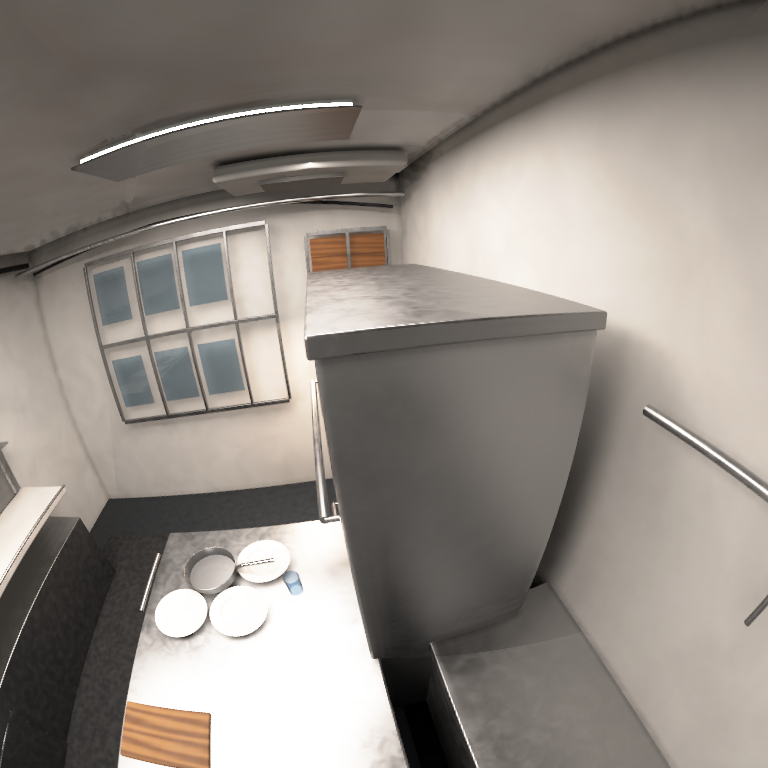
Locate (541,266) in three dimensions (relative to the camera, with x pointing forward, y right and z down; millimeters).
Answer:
(1038, 525, -391)

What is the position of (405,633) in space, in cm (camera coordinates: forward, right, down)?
(91.6, 6.9, 79.6)

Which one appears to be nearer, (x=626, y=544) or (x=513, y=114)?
(x=626, y=544)

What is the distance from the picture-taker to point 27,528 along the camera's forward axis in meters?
1.247

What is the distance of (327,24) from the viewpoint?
0.488 m

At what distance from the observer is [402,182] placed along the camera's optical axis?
235.2 centimetres

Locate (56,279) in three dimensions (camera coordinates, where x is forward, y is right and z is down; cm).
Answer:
(201.4, -288.6, -92.1)

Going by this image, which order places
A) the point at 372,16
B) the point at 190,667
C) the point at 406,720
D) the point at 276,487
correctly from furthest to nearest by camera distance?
the point at 276,487, the point at 406,720, the point at 190,667, the point at 372,16

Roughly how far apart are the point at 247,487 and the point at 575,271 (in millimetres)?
3278

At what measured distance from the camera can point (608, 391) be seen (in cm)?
82.5

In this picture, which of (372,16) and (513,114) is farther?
(513,114)

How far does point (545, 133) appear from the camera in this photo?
0.819m

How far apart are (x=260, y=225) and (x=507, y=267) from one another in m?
1.850

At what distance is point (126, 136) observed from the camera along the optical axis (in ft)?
2.628

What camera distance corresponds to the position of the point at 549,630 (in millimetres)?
947

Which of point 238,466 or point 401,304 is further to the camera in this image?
point 238,466

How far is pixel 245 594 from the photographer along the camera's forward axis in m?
1.206

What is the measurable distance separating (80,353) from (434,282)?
10.422ft

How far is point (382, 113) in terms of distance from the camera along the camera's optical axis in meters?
1.135

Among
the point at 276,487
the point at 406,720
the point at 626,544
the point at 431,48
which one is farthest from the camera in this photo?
the point at 276,487

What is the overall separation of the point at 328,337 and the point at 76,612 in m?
2.771

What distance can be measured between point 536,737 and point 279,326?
2.790m

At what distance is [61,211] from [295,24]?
1.970 metres
